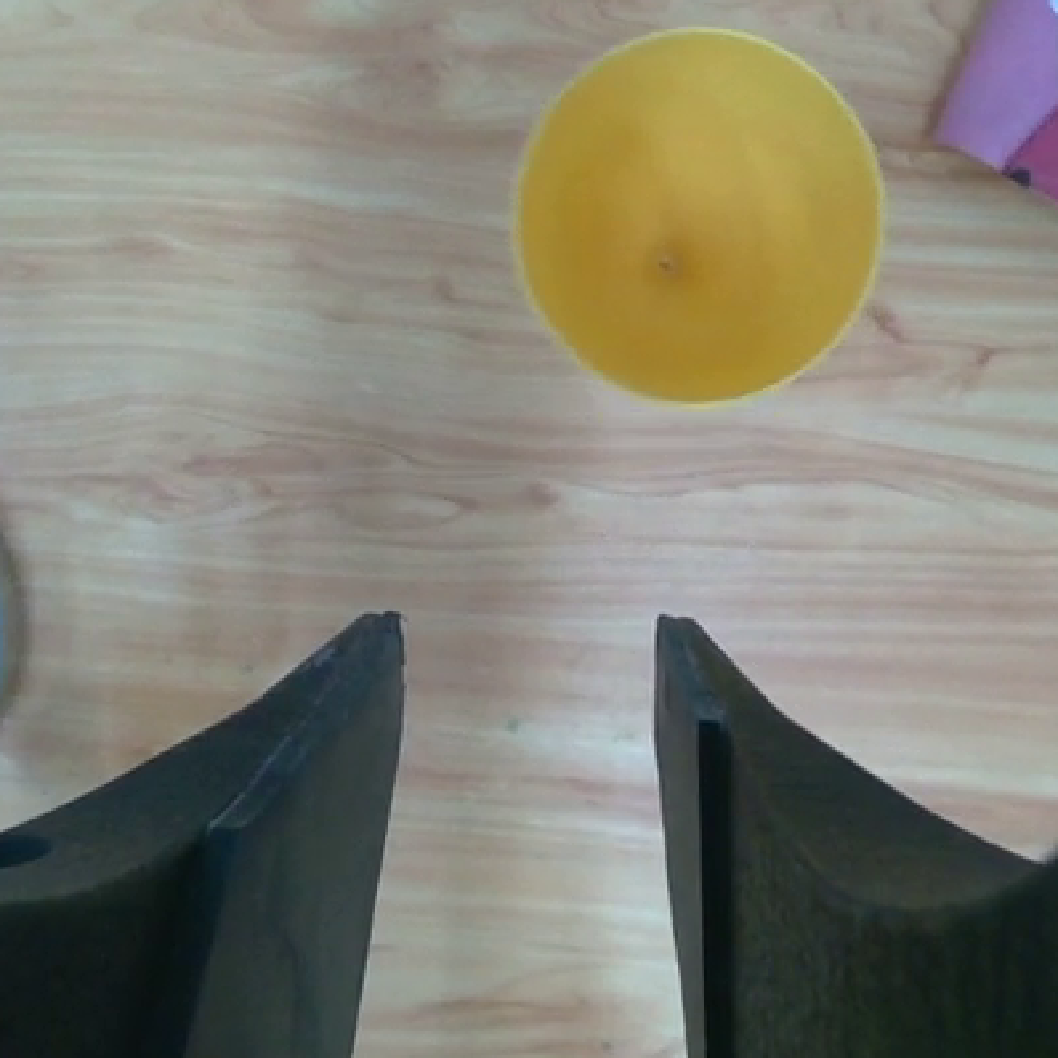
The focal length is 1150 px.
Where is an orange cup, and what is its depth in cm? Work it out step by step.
Position in the image: (695, 203)
Opposite edges: (568, 85), (829, 347)
Apparent size = √((829 - 568)² + (347 - 85)²) = 370 px
Physical size ≈ 8.3 cm
Distance from the camera = focal length · physical size / apparent size = 1150 · 8.3 / 370 = 25.8 cm
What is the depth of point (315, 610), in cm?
43.2
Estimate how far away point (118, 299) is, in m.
0.419
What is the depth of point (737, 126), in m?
0.259
